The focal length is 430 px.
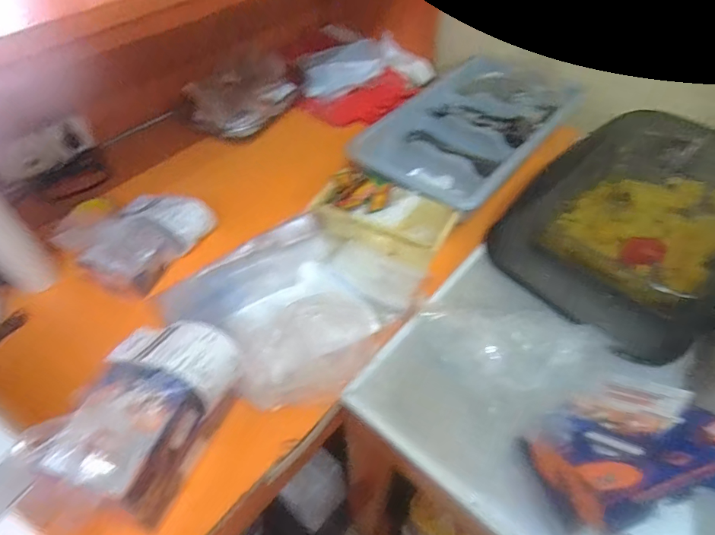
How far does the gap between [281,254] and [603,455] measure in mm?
516

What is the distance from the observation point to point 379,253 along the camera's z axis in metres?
0.730

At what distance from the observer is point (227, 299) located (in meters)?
0.682

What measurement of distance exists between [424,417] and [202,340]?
0.976 feet

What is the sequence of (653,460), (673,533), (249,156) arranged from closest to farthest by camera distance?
(653,460) < (673,533) < (249,156)

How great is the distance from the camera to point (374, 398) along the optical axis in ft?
1.890

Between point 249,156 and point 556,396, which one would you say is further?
point 249,156

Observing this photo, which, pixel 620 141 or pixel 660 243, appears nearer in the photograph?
pixel 660 243

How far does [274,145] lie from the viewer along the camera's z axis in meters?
1.018

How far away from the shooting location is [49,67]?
19.56 inches

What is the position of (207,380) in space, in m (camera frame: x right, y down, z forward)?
(-0.175, 0.132, 0.504)

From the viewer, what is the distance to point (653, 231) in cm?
71.0

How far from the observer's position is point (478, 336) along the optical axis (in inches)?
22.73

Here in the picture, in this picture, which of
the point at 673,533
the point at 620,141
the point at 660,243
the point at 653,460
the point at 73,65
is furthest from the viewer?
the point at 620,141

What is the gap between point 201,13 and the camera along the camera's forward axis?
541 millimetres

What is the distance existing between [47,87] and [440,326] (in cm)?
58.6

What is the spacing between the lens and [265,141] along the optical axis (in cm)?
100.7

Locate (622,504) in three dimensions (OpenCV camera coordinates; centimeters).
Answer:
(24.3, 21.7, 39.6)

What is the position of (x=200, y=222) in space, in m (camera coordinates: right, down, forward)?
(-0.271, -0.078, 0.748)

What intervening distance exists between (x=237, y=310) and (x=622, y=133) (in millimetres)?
727

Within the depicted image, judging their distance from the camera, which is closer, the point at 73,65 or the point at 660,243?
the point at 73,65

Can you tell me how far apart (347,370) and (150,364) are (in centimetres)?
24.3

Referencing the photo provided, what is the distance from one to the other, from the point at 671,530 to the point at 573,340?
0.218 m
